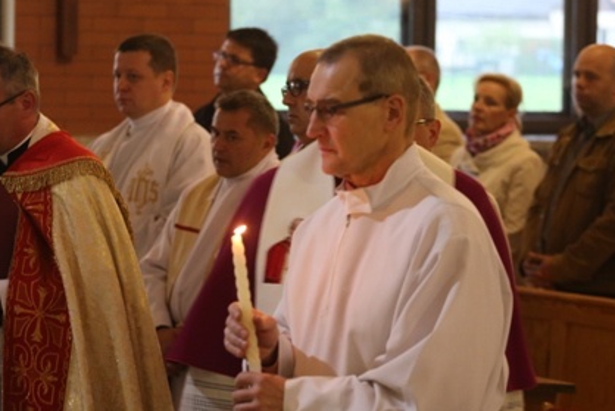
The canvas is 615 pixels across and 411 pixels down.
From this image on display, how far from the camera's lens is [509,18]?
1004 cm

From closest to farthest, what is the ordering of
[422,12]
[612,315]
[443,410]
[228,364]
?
[443,410] → [228,364] → [612,315] → [422,12]

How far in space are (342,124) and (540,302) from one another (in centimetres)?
376

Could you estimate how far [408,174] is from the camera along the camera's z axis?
302cm

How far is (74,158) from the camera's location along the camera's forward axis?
4.80 metres

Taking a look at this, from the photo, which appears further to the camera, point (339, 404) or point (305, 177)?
point (305, 177)

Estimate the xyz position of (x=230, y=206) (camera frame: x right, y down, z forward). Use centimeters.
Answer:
(-26, 0, 511)

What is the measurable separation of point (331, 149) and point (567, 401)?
3.67 m

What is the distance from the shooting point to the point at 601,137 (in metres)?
6.88

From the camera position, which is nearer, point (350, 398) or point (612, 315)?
point (350, 398)

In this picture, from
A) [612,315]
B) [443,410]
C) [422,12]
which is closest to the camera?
[443,410]

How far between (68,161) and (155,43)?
1643 millimetres

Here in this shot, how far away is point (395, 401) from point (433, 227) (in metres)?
0.34

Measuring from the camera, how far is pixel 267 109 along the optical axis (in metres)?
5.11

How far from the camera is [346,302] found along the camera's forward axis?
9.82ft

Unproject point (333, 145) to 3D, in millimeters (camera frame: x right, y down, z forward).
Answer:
(50, -116, 2973)

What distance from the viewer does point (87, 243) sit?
4.71m

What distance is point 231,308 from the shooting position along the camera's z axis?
278 centimetres

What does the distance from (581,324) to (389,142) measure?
355cm

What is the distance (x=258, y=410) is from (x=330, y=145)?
54cm

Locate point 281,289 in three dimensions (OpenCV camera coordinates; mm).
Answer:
(-69, 226, 4164)

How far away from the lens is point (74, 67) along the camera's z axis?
8.67 metres

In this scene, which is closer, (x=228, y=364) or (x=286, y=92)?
(x=228, y=364)
